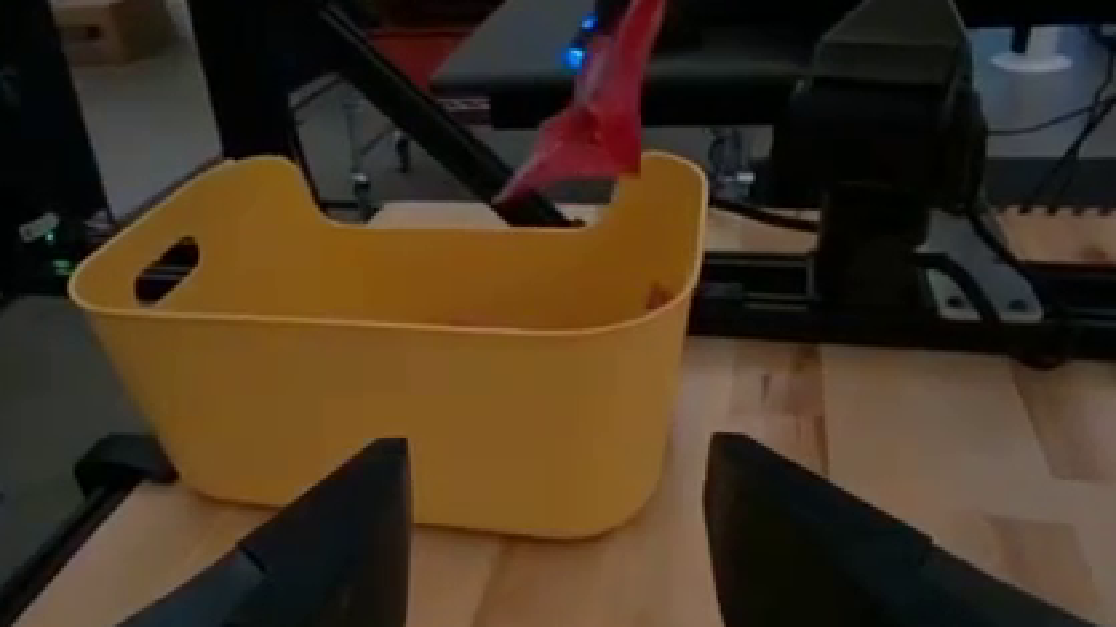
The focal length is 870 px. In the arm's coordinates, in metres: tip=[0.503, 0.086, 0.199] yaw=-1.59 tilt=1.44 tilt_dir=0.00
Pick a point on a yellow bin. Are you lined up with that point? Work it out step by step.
Yellow bin: pixel (476, 342)
Going straight down, the gripper lands: below the image
Error right in the image ~ -0.014 m
Error up in the image ~ 0.185 m
Image right, in the arm's axes = (cos(yaw), sin(yaw)) = (cos(-1.59), sin(-1.59)) = (-0.019, -1.000)
Image up, in the arm's axes = (-sin(yaw), cos(yaw)) = (1.000, -0.019)
Move = error right * image right + error up * image up = -0.014 * (-0.019, -1.000) + 0.185 * (1.000, -0.019) = (0.185, 0.010) m
Goal = tip + move = (0.503, 0.086) + (0.185, 0.010) = (0.688, 0.096) m
Distance to move = sqrt(0.185**2 + 0.010**2) = 0.185 m
Lined up (within 0.02 m)? 0.185 >= 0.02, so no
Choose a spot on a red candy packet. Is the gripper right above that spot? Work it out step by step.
Red candy packet: pixel (588, 137)
Going straight down, the gripper lands: below the image
Error right in the image ~ 0.030 m
Error up in the image ~ 0.194 m
Image right, in the arm's axes = (cos(yaw), sin(yaw)) = (cos(-1.59), sin(-1.59)) = (-0.019, -1.000)
Image up, in the arm's axes = (-sin(yaw), cos(yaw)) = (1.000, -0.019)
Move = error right * image right + error up * image up = 0.030 * (-0.019, -1.000) + 0.194 * (1.000, -0.019) = (0.193, -0.034) m
Goal = tip + move = (0.503, 0.086) + (0.193, -0.034) = (0.696, 0.052) m
Distance to move = sqrt(0.193**2 + (-0.034)**2) = 0.196 m
Lined up (within 0.02 m)? 0.196 >= 0.02, so no
